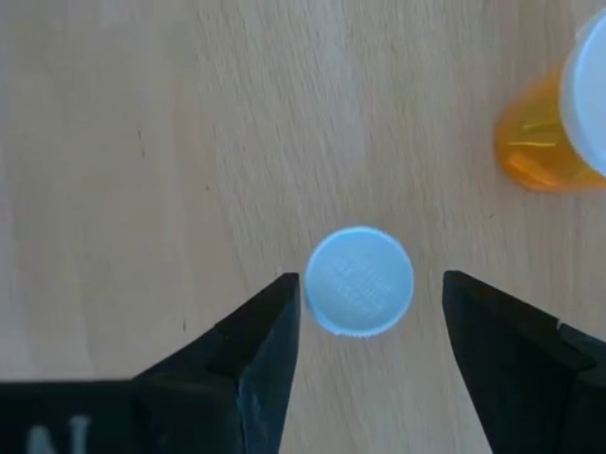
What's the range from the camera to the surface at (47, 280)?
13.2 inches

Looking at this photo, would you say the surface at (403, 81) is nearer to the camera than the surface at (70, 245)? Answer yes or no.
yes

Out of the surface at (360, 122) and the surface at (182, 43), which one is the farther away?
the surface at (182, 43)

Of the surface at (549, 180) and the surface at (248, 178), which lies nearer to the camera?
the surface at (549, 180)

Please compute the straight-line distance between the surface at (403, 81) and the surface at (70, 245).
11.6 inches

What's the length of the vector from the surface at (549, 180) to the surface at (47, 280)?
14.1 inches

